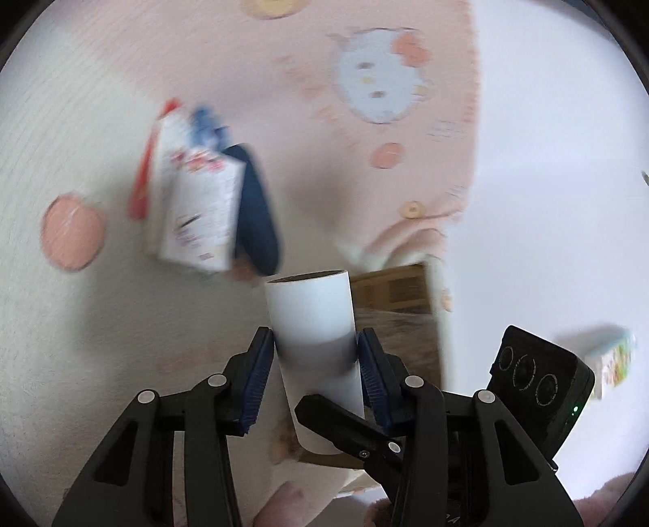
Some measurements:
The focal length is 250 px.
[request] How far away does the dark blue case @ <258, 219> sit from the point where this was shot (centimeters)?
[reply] It's roughly 24.3 centimeters from the lens.
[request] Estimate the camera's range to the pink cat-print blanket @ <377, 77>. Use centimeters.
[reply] Its depth is about 26.3 centimeters.
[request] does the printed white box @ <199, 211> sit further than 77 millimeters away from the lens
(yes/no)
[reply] yes
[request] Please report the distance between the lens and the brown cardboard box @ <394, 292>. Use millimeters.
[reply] It's 266 millimeters away.
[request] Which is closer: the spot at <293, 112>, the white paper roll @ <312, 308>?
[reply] The nearer one is the white paper roll @ <312, 308>.
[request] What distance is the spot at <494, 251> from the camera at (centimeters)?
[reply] Depth: 60.9 centimeters.
